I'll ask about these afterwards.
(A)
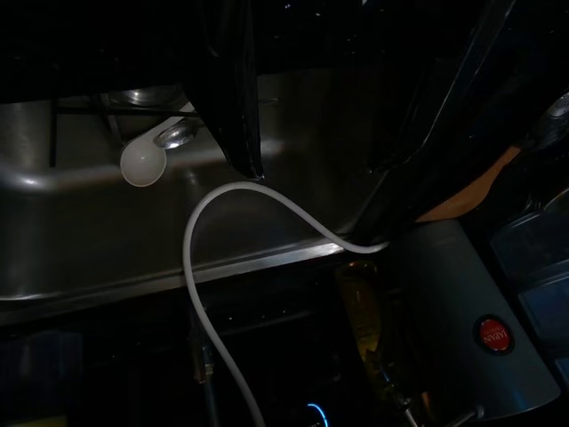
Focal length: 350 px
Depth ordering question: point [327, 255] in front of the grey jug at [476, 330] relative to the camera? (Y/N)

N

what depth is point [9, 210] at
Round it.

47 centimetres

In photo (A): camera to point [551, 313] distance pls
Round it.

54 centimetres

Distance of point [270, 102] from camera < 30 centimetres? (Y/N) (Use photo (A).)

N

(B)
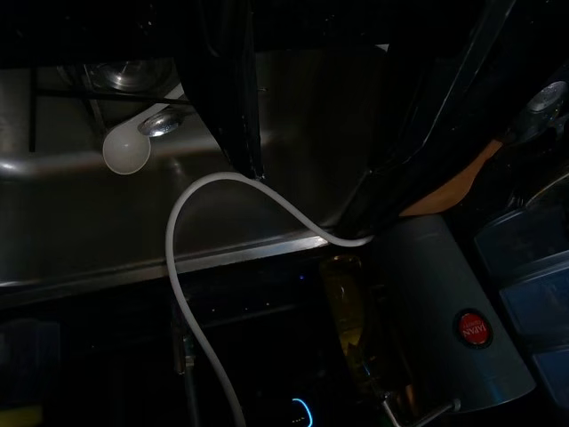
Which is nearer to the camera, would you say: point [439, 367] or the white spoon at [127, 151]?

point [439, 367]

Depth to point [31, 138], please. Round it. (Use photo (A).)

47 centimetres

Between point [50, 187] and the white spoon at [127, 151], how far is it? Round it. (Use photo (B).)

12 centimetres

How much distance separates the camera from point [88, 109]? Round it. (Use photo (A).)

45 centimetres

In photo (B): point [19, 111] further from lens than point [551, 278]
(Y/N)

N

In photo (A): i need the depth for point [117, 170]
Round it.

54 centimetres

